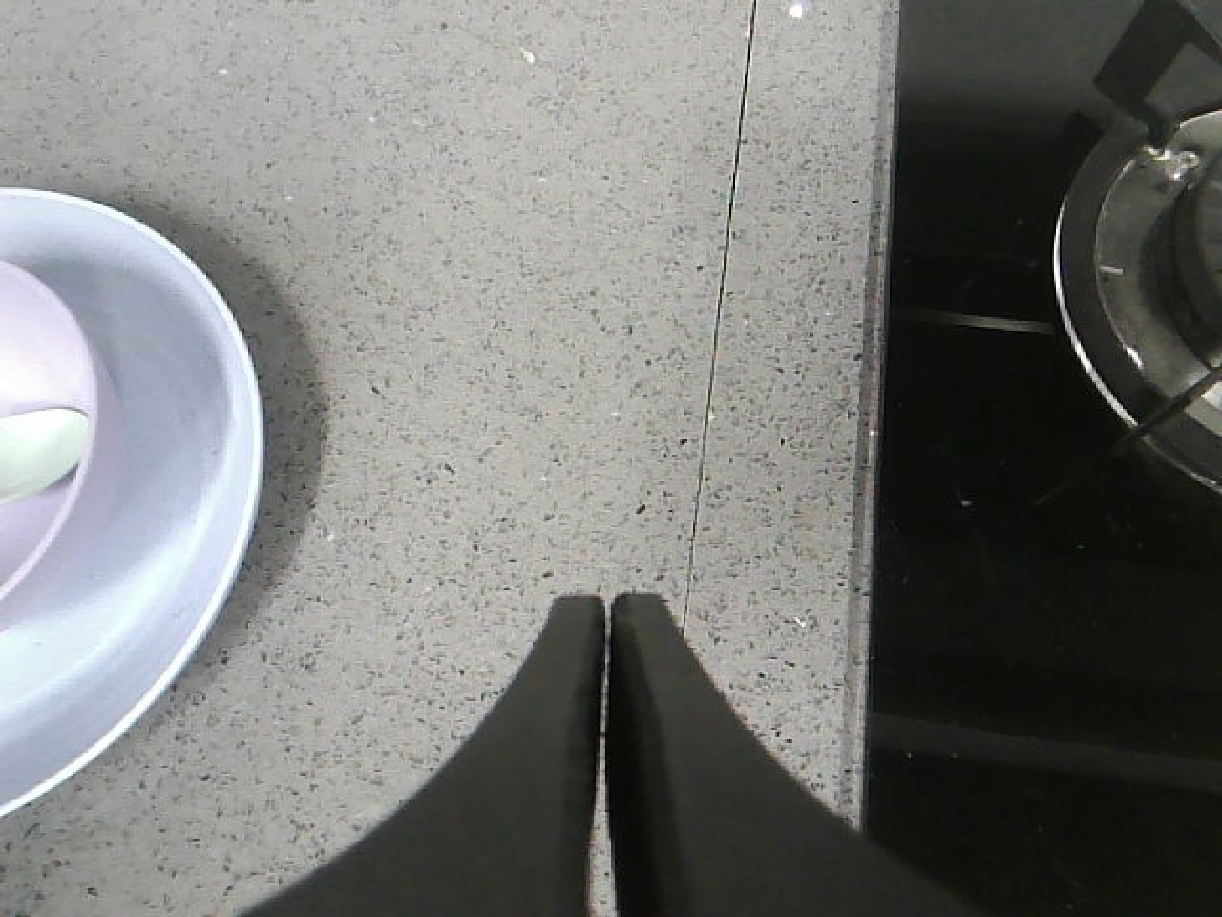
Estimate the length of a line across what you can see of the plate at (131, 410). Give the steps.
Actual size ≈ 17.3 cm
Endpoints: (131, 220), (131, 725)
Size in the image = 725 − 220 = 505 px
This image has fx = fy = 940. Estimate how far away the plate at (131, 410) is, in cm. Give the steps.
Distance from the camera = focal length × actual size / size in the image = 940 × 17.3 / 505 = 32.2 cm
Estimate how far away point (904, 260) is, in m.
0.356
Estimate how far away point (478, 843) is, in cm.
6.6
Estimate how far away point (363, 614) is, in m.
0.317
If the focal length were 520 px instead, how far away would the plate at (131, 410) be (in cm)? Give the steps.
Distance from the camera = focal length × actual size / size in the image = 520 × 17.3 / 505 = 17.8 cm
